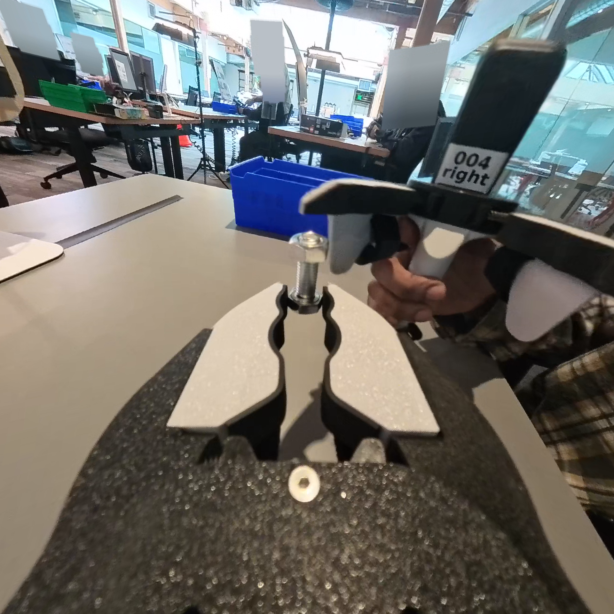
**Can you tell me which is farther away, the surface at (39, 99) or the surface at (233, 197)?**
the surface at (39, 99)

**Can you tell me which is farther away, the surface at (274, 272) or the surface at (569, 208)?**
the surface at (569, 208)

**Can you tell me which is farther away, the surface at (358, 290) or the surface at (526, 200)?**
the surface at (526, 200)

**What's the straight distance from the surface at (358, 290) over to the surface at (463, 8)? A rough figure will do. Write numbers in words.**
seven hundred fifty-two centimetres

